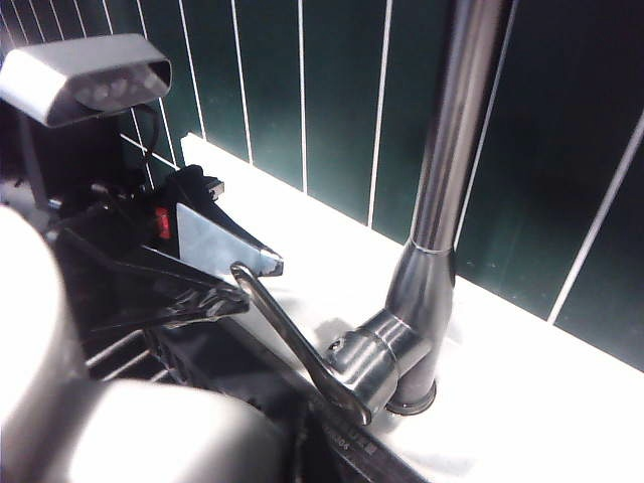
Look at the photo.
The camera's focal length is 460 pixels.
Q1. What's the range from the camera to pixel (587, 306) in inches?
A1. 11 inches.

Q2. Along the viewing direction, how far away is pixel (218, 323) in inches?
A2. 15 inches.

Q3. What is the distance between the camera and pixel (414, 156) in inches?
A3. 12 inches.

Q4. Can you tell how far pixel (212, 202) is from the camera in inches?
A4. 10 inches.

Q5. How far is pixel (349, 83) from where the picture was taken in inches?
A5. 13 inches.

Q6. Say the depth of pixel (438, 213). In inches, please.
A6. 9 inches.

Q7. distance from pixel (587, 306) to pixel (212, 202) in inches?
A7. 9 inches.

